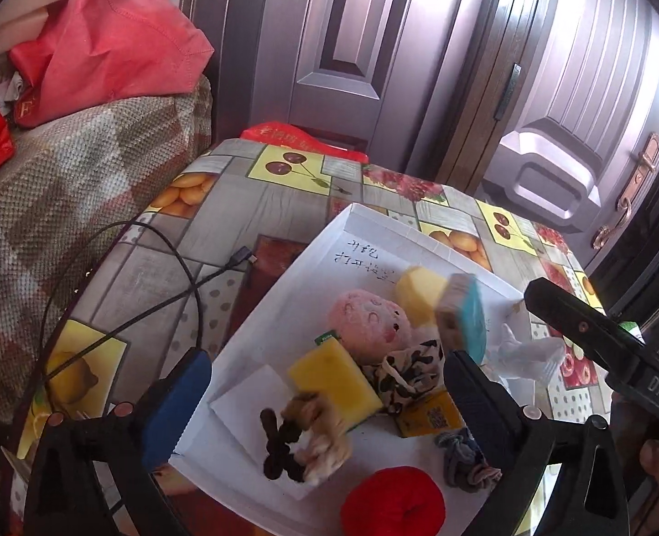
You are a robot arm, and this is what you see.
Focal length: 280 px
**Question:** Does the gap between the lens and the point at <281, 415> exceed 0.4 m?
**Answer:** no

**Question:** If I'm looking through this camera, how far away is the point at <163, 334>? Give it in metres.
**Answer:** 0.208

**Question:** Say the depth of the point at <535, 250>. Give it in metres.
**Answer:** 0.451

**Question:** Now find how far the point at <281, 415> is from the point at <470, 443>. Give it in metres.
**Answer:** 0.156

**Question:** The point at <124, 377> — depth? Give it in metres.
**Answer:** 0.171

**Question:** Say how far the point at <535, 250> is from the point at <125, 335>. Give it in metres.
**Answer:** 0.651

**Question:** Estimate the camera's range to the point at <470, 443>. Give it in metres.
**Answer:** 0.176

**Question:** Range to the point at <427, 442>? Give it in metres.
**Answer:** 0.188

